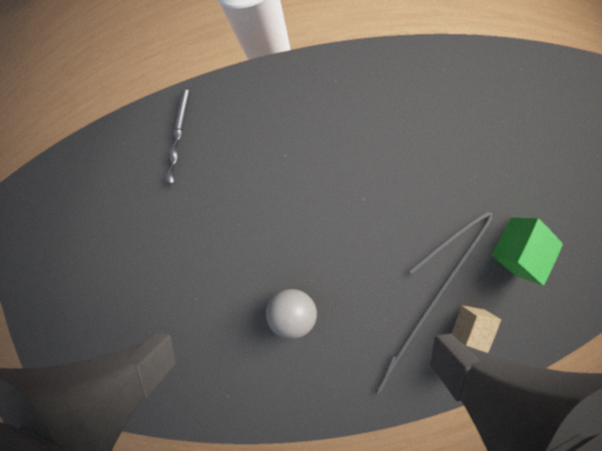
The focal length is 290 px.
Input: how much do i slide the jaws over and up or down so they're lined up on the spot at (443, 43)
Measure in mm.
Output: 194 right and 284 up
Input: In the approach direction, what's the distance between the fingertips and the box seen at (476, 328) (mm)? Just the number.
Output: 190
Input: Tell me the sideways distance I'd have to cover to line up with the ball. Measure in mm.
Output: 15 left
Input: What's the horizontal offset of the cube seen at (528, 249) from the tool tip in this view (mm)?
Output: 259 right
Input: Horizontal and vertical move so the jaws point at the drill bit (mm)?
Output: 165 left and 144 up
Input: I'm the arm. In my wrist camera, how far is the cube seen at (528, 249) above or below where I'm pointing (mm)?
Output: 4 up
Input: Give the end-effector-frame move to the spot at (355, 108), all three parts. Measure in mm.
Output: 59 right, 169 up and 250 forward
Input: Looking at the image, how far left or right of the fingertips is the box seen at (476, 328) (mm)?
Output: 204 right
